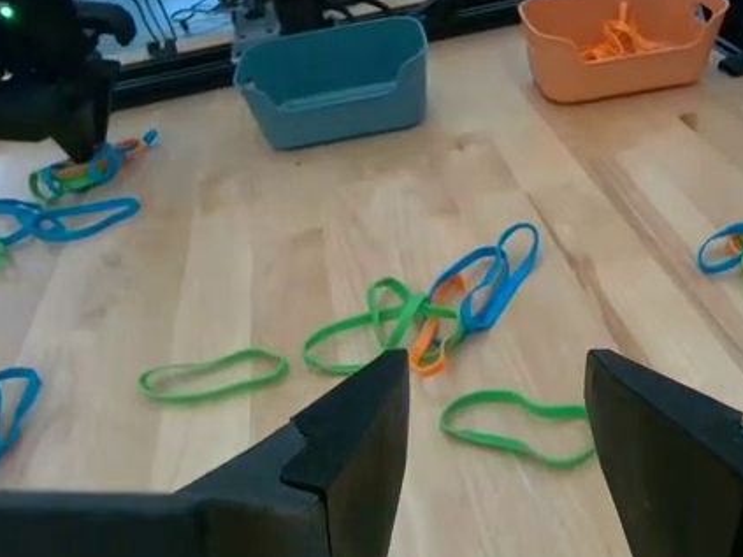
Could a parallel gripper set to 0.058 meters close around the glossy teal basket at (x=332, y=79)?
no
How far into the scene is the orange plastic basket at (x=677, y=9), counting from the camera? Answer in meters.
0.493
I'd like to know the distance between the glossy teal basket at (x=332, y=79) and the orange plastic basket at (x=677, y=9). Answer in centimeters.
31.0
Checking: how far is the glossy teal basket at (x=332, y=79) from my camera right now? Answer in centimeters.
51.7
